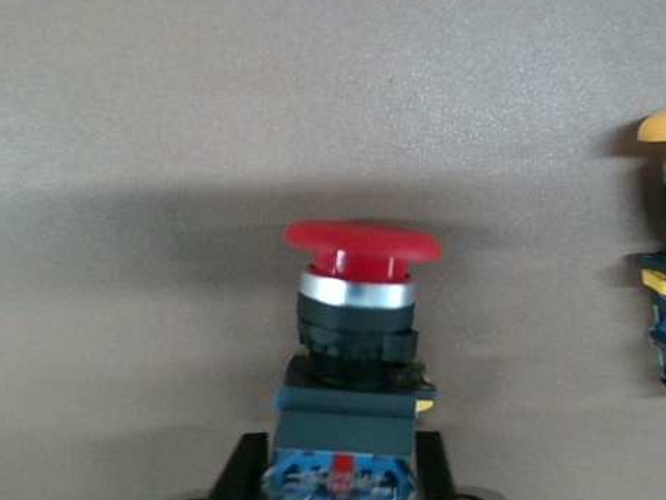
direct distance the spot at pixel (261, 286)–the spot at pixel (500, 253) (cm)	7
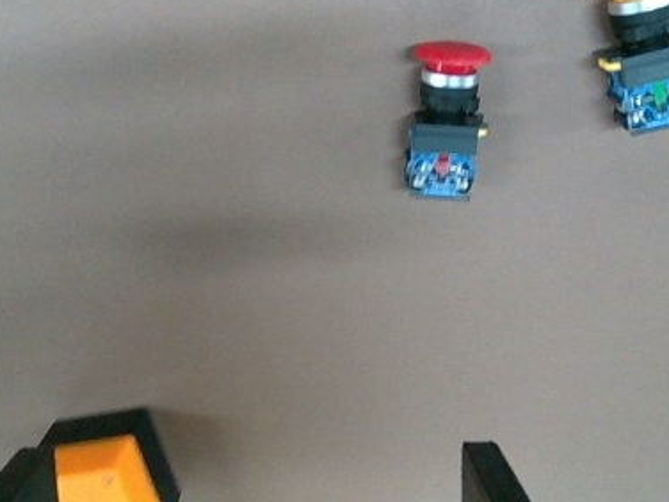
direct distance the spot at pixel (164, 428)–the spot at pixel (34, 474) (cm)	34
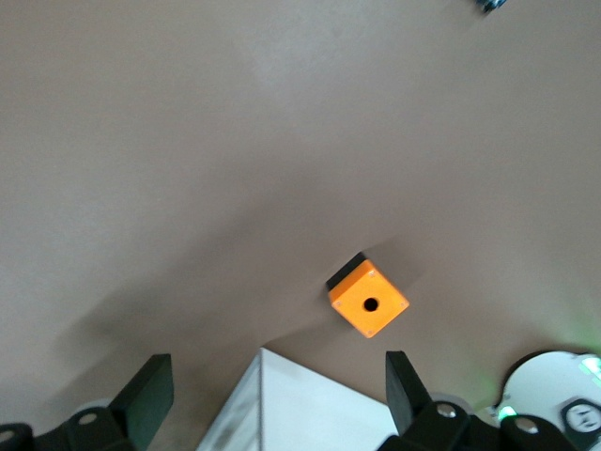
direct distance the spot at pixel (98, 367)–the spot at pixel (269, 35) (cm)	53
